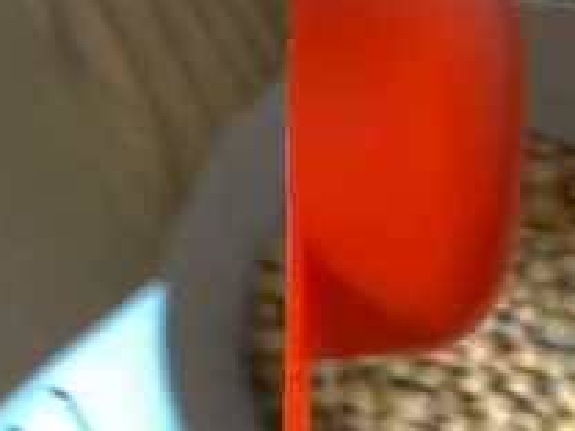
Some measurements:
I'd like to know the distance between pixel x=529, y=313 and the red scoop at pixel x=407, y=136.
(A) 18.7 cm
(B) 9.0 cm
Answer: (B)
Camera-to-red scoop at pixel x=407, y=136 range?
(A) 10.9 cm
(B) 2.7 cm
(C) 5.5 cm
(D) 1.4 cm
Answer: (A)
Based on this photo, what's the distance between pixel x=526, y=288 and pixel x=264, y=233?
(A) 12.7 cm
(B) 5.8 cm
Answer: (B)
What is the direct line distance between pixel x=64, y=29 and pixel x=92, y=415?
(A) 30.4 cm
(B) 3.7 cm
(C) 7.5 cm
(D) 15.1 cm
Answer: (D)
